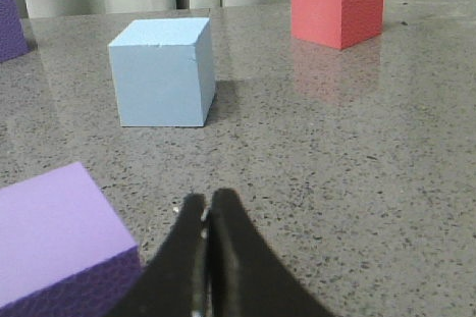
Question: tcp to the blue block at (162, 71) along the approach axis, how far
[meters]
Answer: 0.219

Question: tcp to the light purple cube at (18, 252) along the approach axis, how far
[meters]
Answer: 0.029

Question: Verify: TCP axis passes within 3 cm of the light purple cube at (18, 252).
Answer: No.

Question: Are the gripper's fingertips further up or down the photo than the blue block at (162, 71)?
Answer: Down.

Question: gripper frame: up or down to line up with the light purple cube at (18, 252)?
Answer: down

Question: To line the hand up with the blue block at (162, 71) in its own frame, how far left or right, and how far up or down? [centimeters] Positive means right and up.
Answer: (-3.5, -3.3)

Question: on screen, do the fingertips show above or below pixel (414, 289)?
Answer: Above.

